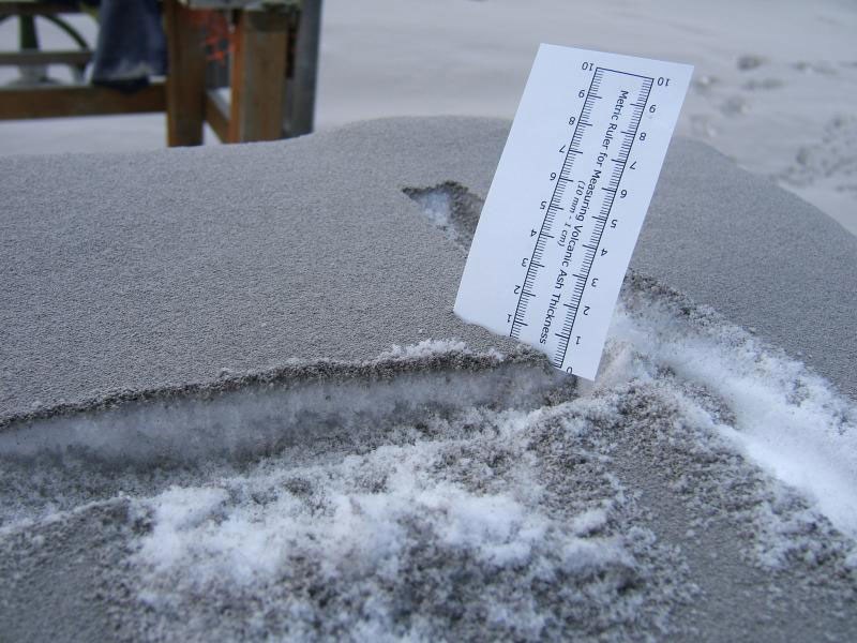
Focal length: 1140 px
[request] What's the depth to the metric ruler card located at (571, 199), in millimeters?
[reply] The metric ruler card located at (571, 199) sits 380mm from the camera.
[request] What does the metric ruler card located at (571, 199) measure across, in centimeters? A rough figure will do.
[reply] The metric ruler card located at (571, 199) has a width of 5cm.
